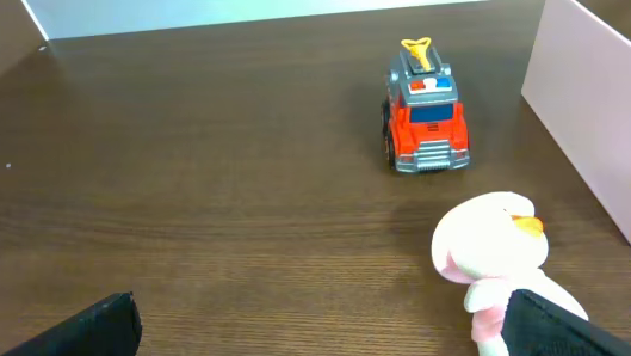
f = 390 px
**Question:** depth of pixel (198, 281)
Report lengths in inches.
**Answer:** 10.7 inches

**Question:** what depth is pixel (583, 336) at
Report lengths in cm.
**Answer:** 6.8 centimeters

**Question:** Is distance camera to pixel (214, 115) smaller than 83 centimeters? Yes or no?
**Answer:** yes

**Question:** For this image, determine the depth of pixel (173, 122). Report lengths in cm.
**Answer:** 42.5 centimeters

